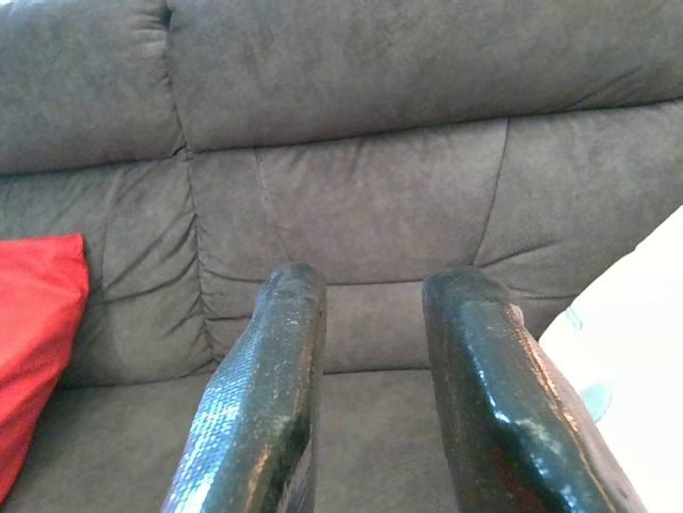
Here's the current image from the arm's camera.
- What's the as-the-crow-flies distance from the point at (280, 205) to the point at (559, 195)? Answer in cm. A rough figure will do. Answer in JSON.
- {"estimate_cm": 35}
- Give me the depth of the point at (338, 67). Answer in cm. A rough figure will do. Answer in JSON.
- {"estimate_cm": 49}
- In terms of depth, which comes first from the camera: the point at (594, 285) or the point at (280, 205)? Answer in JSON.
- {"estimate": "point at (594, 285)"}
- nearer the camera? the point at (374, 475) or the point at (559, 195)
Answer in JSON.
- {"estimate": "point at (374, 475)"}
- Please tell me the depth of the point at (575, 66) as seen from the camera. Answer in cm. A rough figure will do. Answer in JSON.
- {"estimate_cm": 48}
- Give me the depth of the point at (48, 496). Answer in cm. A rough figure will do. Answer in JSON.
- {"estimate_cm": 47}
